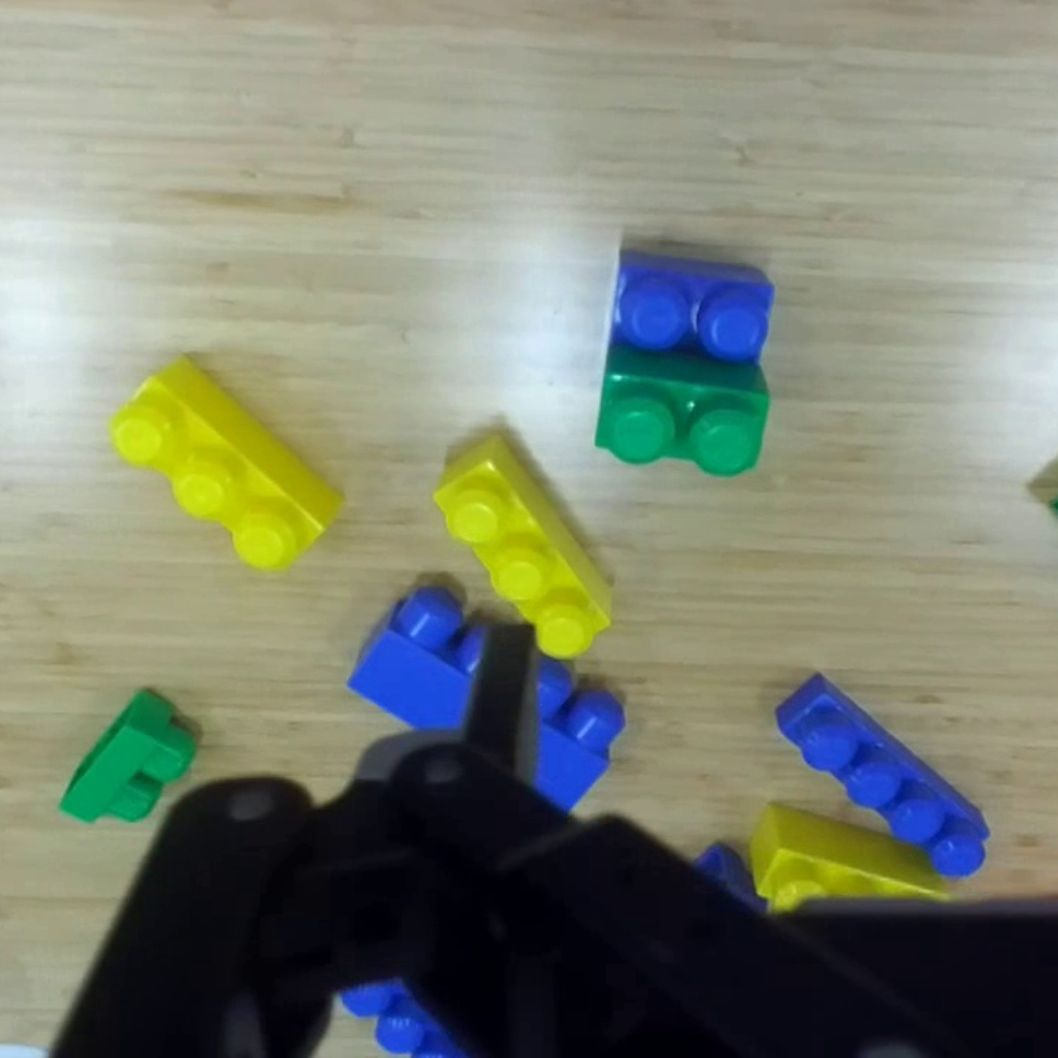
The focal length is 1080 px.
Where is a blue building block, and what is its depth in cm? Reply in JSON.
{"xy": [848, 747], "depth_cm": 51.7}
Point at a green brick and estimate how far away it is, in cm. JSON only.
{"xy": [685, 401], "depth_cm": 40.2}
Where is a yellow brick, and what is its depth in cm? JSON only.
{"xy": [182, 428], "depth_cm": 44.3}
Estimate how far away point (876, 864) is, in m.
0.55
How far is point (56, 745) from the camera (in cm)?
55.0
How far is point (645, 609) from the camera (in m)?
0.53
